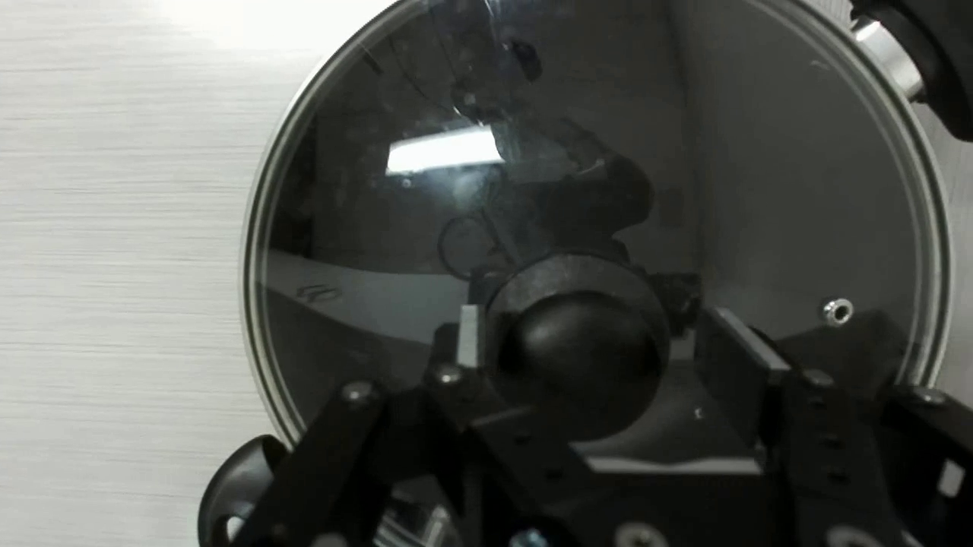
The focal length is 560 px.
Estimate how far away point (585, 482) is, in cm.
8.5
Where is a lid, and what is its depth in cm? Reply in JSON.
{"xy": [542, 173], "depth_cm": 18.3}
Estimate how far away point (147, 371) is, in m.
0.351
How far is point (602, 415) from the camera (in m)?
0.159
